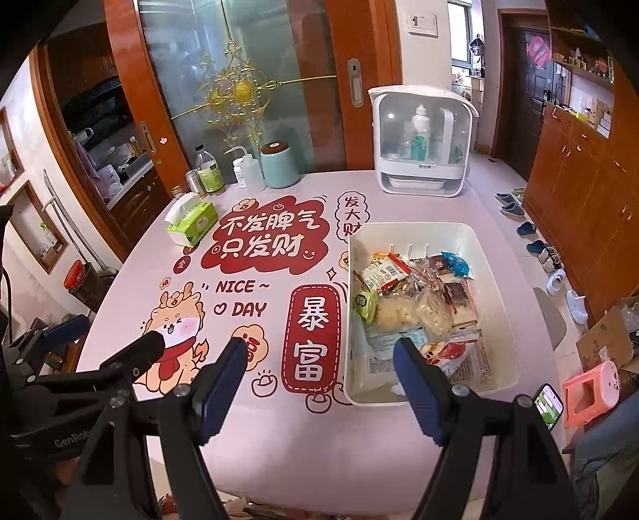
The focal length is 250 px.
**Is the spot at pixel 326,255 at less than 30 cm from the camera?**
No

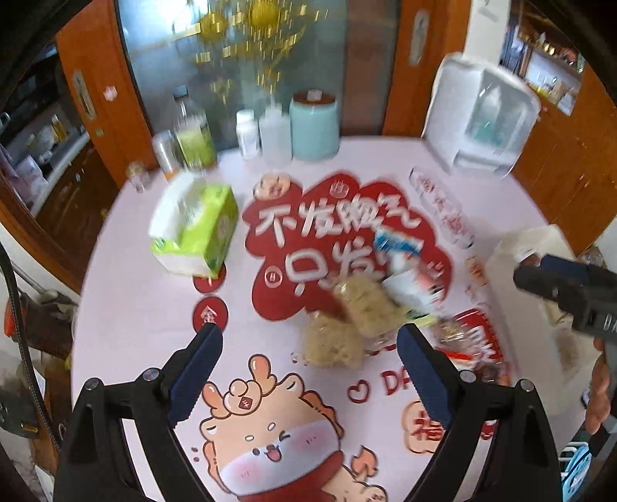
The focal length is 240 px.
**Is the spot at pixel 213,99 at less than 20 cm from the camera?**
No

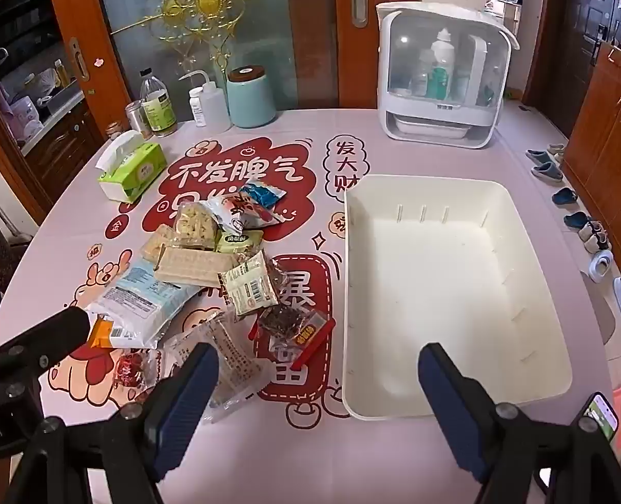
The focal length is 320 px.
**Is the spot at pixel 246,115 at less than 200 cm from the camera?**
Yes

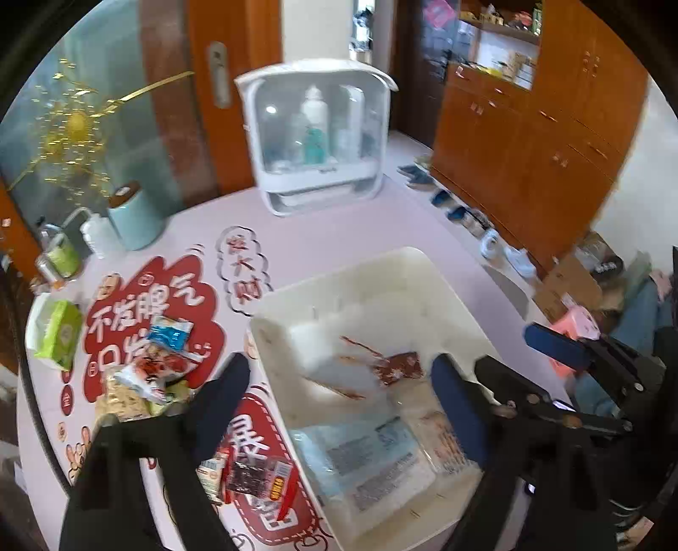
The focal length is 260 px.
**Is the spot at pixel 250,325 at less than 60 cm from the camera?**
Yes

